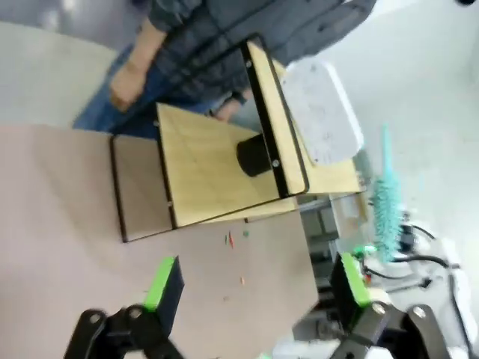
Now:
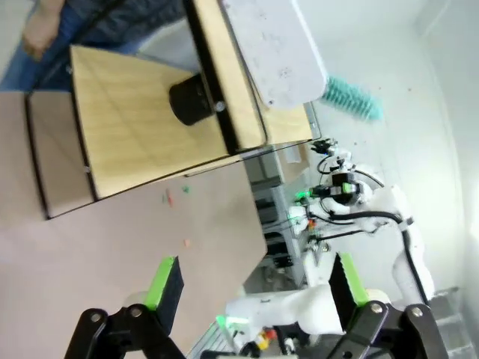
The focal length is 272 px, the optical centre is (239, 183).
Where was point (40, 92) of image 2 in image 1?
[124, 136]
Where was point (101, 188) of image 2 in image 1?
[180, 219]
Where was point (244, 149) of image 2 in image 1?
[291, 194]
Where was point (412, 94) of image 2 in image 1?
[467, 145]
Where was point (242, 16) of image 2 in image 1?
[294, 91]
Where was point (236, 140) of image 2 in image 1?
[287, 188]
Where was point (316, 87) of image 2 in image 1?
[351, 147]
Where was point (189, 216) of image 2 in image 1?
[247, 258]
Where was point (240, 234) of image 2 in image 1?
[293, 280]
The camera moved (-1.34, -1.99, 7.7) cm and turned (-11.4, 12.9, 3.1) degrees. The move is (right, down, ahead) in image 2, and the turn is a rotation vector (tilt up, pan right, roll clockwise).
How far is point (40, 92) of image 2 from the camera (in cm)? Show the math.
Match in image 1: (124, 136)
Lens distortion: too large to triangulate
Depth: about 36.1 cm
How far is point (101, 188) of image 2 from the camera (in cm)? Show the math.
Match in image 1: (180, 219)
Lens distortion: too large to triangulate
Depth: about 28.1 cm
